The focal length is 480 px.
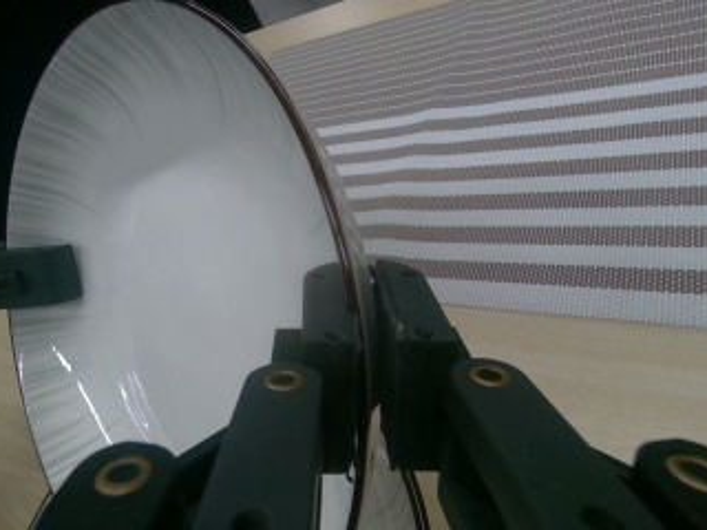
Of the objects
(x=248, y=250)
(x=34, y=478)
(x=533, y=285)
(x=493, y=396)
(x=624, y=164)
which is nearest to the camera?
(x=493, y=396)

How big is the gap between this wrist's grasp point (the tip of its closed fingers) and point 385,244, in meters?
0.167

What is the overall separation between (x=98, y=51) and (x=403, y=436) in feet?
0.508

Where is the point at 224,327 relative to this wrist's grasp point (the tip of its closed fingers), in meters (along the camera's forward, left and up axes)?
(0.056, 0.046, -0.016)

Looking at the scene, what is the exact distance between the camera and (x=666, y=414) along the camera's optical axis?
0.177 metres

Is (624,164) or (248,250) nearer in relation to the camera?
(248,250)

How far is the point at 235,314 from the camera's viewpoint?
0.166 metres

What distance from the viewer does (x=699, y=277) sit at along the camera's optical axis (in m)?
0.200

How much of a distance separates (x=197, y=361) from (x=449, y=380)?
128 mm

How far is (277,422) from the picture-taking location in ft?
0.196

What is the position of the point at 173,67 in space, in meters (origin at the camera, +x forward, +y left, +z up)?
(0.143, 0.055, 0.061)

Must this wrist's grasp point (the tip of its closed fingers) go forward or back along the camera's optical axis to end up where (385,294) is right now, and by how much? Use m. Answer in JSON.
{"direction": "back", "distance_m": 0.021}

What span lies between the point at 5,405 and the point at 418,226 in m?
0.325

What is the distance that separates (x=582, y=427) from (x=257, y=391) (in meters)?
0.159

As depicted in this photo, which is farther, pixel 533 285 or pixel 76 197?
pixel 533 285

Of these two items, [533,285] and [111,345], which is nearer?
[111,345]

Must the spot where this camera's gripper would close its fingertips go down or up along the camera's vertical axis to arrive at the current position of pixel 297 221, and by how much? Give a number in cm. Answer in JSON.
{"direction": "up", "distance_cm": 1.9}

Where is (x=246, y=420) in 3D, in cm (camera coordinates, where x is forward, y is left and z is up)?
(6.0, 1.4, -2.0)

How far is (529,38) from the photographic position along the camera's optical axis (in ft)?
1.126

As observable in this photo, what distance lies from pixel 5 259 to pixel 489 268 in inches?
8.32

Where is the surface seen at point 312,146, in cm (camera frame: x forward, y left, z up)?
(9.2, 0.8, 2.3)

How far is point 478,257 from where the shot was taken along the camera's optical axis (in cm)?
24.7

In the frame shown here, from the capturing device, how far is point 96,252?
7.41 inches

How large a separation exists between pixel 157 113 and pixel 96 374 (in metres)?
0.111

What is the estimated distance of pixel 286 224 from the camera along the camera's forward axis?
145mm

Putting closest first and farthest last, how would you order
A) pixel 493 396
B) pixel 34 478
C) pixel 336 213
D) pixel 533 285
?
pixel 493 396 < pixel 336 213 < pixel 533 285 < pixel 34 478

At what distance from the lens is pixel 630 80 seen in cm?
28.0
